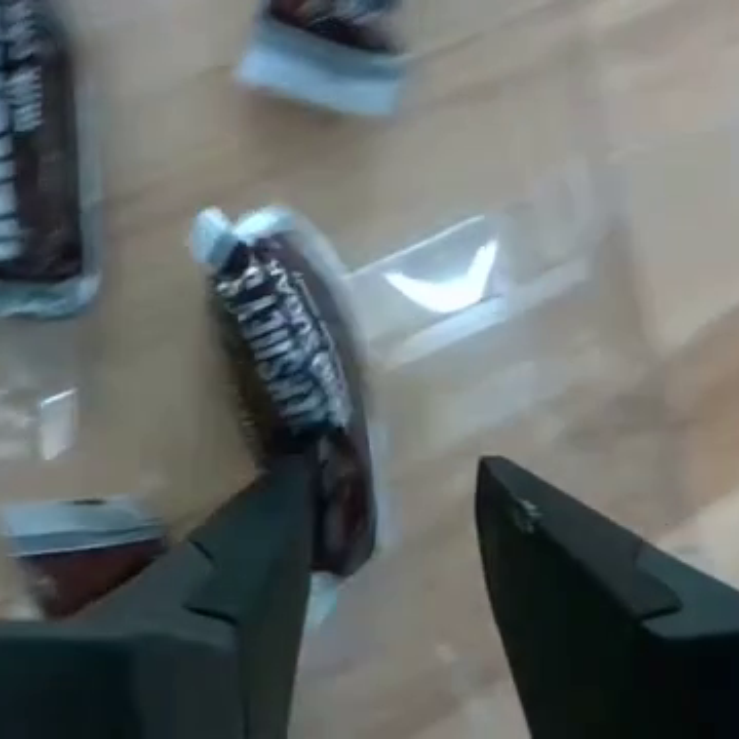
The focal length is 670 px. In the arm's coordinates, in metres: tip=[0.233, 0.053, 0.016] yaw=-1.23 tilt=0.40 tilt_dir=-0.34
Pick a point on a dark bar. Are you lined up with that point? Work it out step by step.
Dark bar: at (292, 374)
Going straight down, the gripper lands at: (388, 482)
Error right in the picture: about -0.018 m
Error up in the picture: about 0.019 m
Picture right, in the arm's axes = (cos(yaw), sin(yaw)) = (cos(-1.23), sin(-1.23)) = (0.334, -0.942)
Picture up, in the arm's axes = (-sin(yaw), cos(yaw)) = (0.942, 0.334)
Move = error right * picture right + error up * picture up = -0.018 * (0.334, -0.942) + 0.019 * (0.942, 0.334) = (0.012, 0.023) m
Target = tip + move = (0.233, 0.053) + (0.012, 0.023) = (0.245, 0.076) m
Distance to move = sqrt(0.012^2 + 0.023^2) = 0.026 m
Lined up (within 0.02 m)? 0.026 >= 0.02, so no
